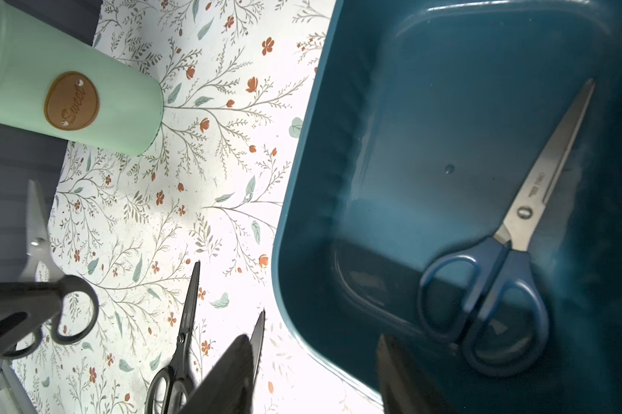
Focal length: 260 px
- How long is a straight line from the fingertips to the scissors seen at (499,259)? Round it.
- Approximately 0.13 metres.
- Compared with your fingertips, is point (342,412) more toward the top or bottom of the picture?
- Bottom.
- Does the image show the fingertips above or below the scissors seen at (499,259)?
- Below.
